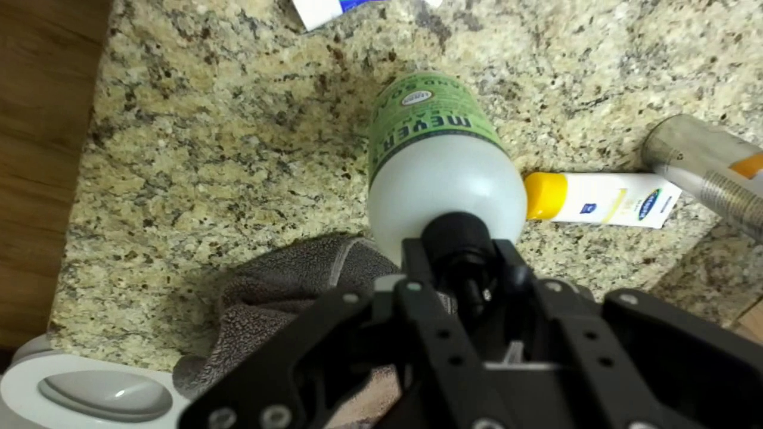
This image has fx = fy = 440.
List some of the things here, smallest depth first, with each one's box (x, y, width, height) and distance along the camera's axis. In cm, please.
- white plastic object: [367, 135, 159, 130], 16.9 cm
- metal spray can: [642, 114, 121, 127], 30.8 cm
- gray towel: [173, 235, 226, 193], 36.1 cm
- white plastic object: [525, 173, 156, 55], 38.9 cm
- white plastic object: [0, 350, 189, 79], 99.9 cm

